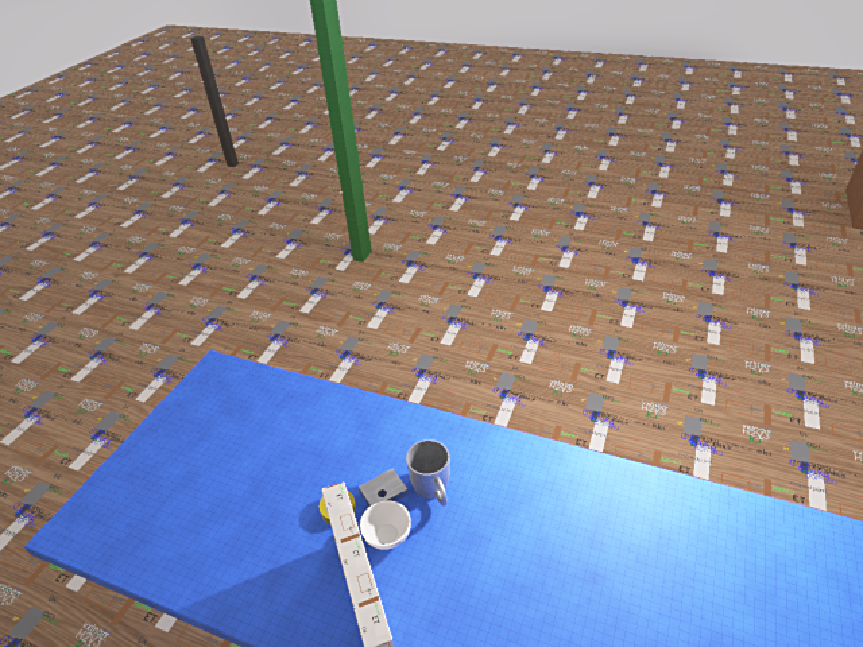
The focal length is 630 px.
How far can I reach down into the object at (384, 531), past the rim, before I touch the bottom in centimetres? 3 centimetres
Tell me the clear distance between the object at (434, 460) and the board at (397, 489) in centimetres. 1 centimetre
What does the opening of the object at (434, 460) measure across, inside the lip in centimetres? 7 centimetres
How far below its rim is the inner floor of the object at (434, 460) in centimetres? 8 centimetres
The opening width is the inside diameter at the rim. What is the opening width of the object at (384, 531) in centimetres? 8 centimetres
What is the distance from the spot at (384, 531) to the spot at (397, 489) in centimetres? 7 centimetres
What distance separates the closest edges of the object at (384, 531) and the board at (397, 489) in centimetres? 1 centimetre
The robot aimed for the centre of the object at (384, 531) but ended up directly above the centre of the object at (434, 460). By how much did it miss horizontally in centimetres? 12 centimetres
